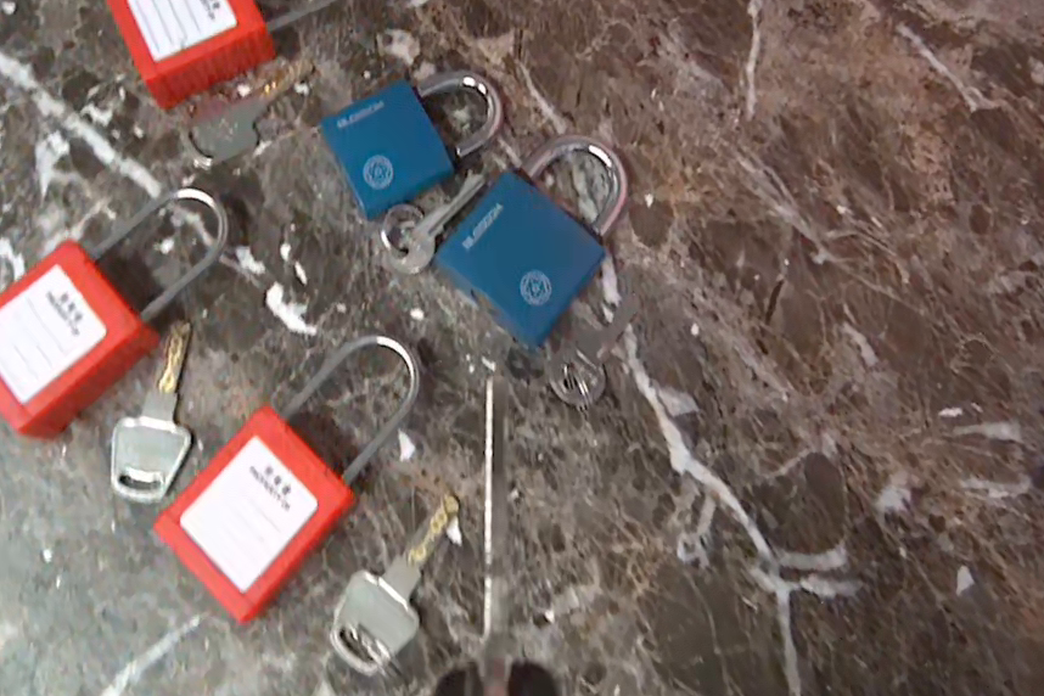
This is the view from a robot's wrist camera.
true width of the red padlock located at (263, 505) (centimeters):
3.9
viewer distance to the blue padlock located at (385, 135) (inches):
11.2
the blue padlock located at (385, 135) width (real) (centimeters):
3.7
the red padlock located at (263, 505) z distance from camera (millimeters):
240
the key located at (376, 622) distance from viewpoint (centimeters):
24.8
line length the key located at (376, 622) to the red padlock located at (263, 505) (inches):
1.9
